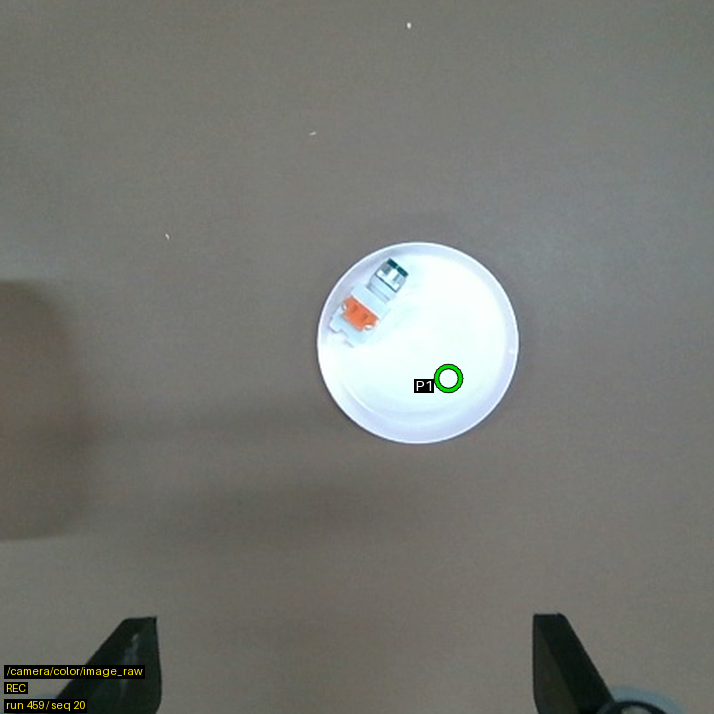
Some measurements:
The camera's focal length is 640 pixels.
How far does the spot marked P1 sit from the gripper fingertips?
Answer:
17.6in.
